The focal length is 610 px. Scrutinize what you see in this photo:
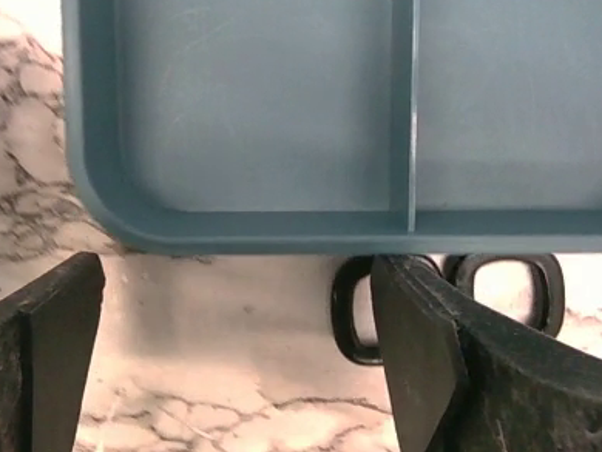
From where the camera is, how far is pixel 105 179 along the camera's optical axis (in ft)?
0.47

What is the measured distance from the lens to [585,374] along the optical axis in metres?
0.08

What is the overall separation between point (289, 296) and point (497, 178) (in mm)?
64

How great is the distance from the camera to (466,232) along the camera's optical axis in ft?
0.46

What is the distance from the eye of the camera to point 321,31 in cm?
15.4

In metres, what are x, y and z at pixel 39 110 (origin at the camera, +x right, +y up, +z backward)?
(-0.071, 0.031, -0.158)

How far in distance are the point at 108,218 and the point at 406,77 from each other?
80 millimetres

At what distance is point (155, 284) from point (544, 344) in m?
0.11

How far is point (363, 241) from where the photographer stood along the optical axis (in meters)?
0.14

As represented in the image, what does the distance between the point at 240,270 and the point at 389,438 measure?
0.07 meters

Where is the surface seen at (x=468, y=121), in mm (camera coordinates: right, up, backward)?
(44, 28, -160)

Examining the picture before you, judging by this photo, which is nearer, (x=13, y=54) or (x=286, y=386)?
(x=13, y=54)

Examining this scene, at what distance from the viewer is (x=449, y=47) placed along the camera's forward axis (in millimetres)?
157

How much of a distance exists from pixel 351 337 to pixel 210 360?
0.04m

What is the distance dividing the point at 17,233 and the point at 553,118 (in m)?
0.15

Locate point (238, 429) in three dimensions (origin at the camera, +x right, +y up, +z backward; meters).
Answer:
(-0.018, -0.058, -0.178)

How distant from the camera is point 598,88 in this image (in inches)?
6.30

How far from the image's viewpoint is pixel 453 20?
0.16m

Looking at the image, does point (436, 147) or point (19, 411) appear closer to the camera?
point (19, 411)

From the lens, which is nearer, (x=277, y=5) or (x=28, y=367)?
(x=28, y=367)

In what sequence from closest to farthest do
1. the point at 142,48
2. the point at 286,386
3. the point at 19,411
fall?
the point at 19,411 → the point at 142,48 → the point at 286,386

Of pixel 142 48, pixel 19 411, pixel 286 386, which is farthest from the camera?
pixel 286 386

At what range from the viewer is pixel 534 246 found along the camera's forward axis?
0.14m
